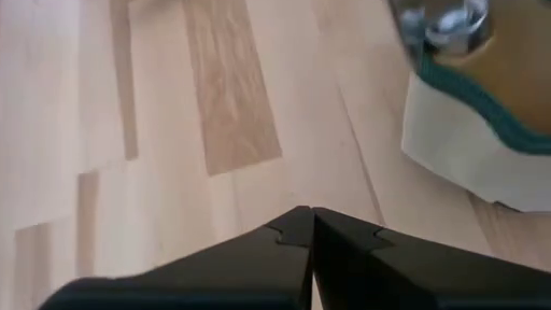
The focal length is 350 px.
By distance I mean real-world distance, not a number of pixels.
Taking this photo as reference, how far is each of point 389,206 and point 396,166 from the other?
2.3 centimetres

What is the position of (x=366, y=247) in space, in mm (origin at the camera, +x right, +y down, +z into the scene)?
(16, 16, 60)

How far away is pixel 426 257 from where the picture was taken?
54 millimetres

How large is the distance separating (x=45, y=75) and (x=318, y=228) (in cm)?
27.5

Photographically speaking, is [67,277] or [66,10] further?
[66,10]

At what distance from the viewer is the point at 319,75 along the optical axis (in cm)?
22.1

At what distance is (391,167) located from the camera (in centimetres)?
19.0

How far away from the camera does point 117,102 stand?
24.6 centimetres

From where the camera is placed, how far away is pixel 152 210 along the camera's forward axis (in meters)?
0.21

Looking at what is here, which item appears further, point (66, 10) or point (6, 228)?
point (66, 10)

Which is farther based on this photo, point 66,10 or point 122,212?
point 66,10

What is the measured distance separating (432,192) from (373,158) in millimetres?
35

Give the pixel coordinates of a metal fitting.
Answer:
[450,20]

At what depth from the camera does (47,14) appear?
0.30 metres

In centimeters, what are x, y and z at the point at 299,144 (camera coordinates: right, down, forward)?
(1.4, -0.6, 20.6)

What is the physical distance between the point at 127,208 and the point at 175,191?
3.2 cm

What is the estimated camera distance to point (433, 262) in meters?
0.05

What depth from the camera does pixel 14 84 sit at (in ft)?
0.90
